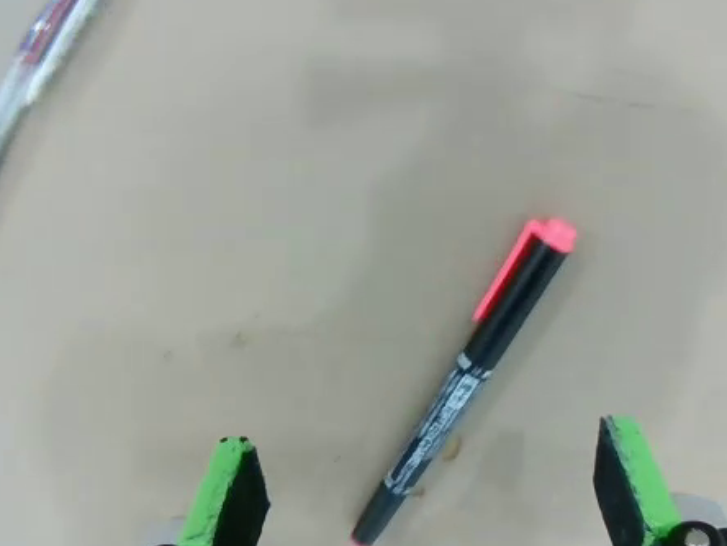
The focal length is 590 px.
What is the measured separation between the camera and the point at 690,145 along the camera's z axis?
0.488 ft

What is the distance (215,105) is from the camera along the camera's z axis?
6.14 inches

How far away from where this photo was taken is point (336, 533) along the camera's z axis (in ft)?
0.69

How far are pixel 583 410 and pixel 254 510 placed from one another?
4.49 inches

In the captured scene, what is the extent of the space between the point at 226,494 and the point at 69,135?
0.380 ft

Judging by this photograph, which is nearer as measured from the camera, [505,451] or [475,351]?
[475,351]

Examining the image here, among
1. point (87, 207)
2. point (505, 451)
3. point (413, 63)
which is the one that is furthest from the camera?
point (505, 451)

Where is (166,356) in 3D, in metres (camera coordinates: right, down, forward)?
(-0.065, 0.027, 0.186)

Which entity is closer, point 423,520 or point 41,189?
point 41,189

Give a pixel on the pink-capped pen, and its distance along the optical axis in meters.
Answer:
(469,376), 0.171 meters

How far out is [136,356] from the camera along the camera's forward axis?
0.19 metres

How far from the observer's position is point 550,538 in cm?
20.7

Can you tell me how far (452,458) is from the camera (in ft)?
0.64

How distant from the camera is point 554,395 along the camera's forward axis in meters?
0.18

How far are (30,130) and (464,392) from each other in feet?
0.51

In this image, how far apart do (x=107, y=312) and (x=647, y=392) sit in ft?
0.59

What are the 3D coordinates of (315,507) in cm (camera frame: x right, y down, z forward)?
(-1.9, 8.5, 20.6)

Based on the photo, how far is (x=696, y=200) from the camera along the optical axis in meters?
0.15
